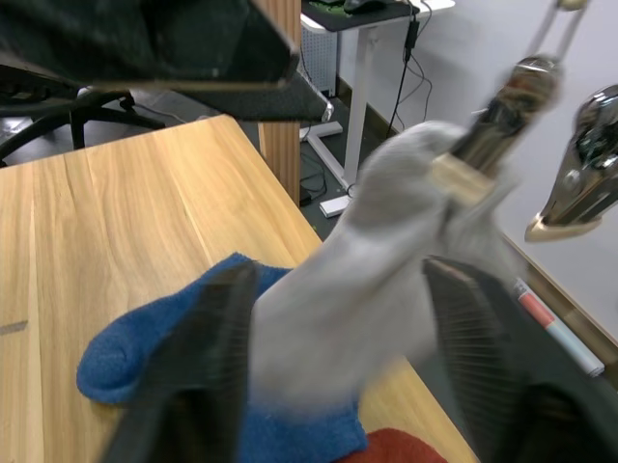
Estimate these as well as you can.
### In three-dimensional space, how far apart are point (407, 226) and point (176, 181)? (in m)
0.332 m

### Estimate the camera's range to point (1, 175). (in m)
0.413 m

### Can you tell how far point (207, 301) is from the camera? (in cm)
7.8 cm

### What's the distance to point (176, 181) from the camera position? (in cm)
41.7 cm

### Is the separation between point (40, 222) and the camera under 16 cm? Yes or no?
no

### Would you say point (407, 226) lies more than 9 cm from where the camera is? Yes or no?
yes

